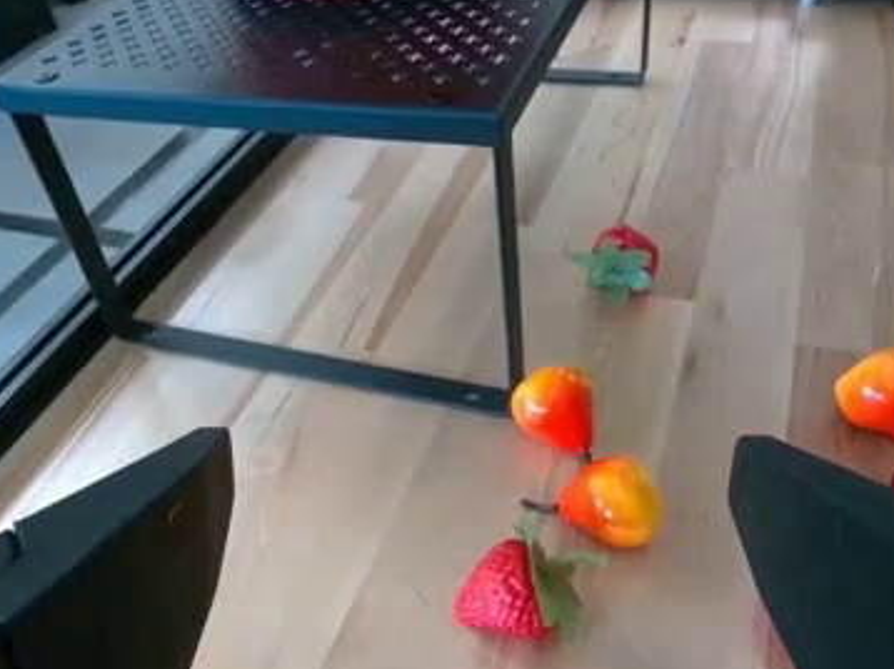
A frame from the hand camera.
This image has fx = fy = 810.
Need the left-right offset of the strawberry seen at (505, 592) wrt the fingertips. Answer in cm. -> The side offset from the fingertips to the strawberry seen at (505, 592) works out to 1.7 cm right.
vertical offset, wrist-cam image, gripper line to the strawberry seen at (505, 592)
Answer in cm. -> In the gripper frame, the vertical correction needed to align with the strawberry seen at (505, 592) is 10.5 cm down.
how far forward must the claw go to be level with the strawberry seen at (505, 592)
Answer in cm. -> To be level with the strawberry seen at (505, 592), the gripper must still advance 11.6 cm.
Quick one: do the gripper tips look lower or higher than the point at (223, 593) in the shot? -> The gripper tips are higher in the shot.
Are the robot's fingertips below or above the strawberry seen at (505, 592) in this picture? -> The robot's fingertips appear above the strawberry seen at (505, 592) in the picture.
